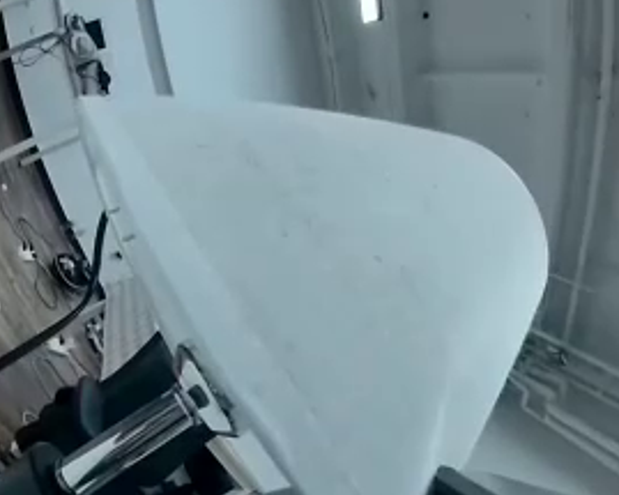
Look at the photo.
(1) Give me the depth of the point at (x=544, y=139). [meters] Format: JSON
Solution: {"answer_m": 2.1}
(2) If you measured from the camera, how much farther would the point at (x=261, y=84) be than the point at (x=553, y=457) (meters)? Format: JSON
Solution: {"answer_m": 1.6}
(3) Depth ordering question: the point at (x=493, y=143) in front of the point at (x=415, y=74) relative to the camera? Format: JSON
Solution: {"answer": true}
